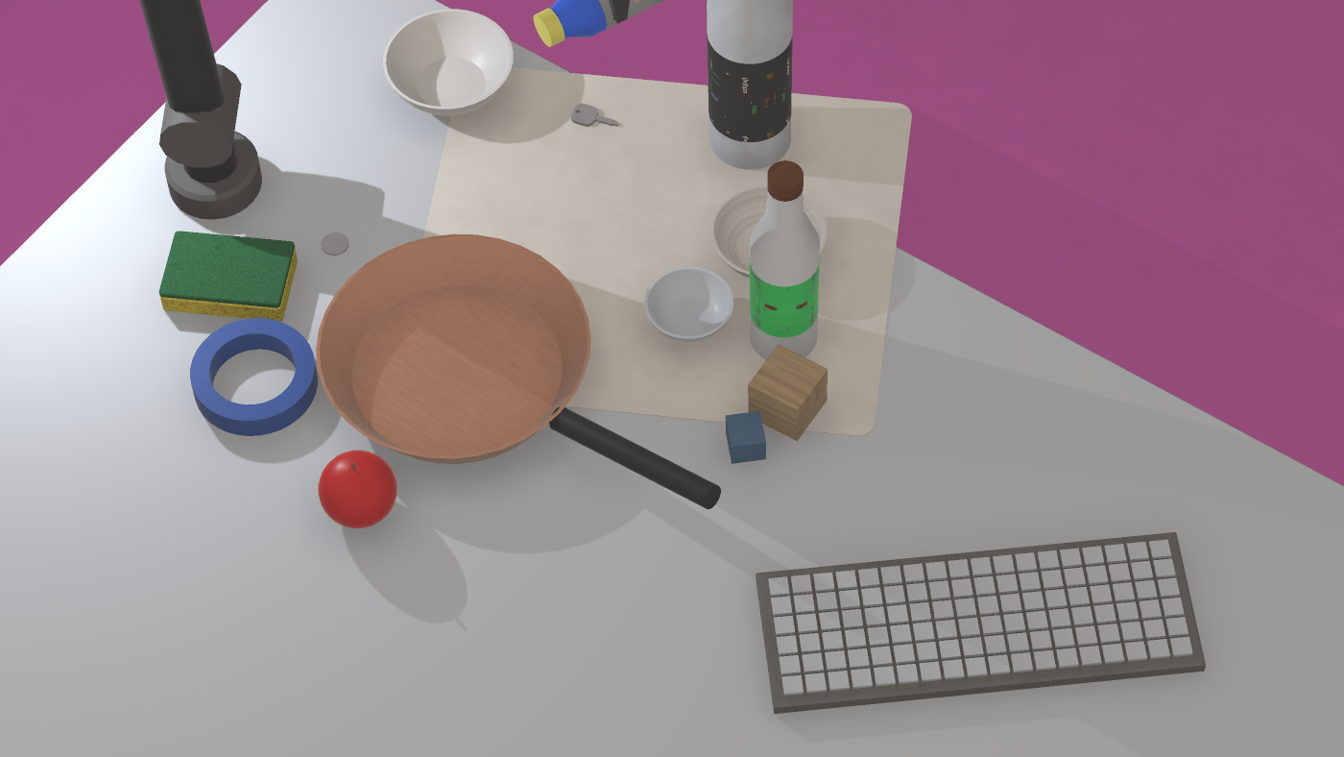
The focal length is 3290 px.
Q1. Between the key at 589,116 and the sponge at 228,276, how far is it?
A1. Roughly 1.2 ft.

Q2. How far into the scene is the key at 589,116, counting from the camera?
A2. Roughly 10.1 ft.

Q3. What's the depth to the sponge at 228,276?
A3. Roughly 9.7 ft.

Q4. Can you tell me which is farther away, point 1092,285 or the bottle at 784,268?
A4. Point 1092,285.

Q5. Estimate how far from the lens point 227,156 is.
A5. Roughly 9.7 ft.

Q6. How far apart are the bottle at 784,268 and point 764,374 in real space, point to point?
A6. Roughly 0.3 ft.

